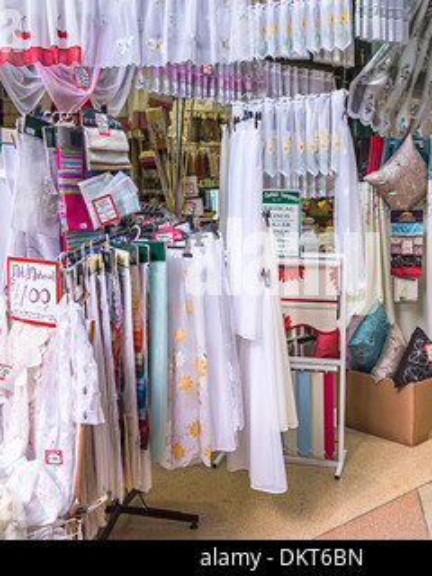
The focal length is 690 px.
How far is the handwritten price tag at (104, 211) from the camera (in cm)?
307.4
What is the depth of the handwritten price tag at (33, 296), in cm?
245.1
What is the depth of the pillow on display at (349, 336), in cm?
458.6
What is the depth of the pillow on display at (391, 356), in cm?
431.6
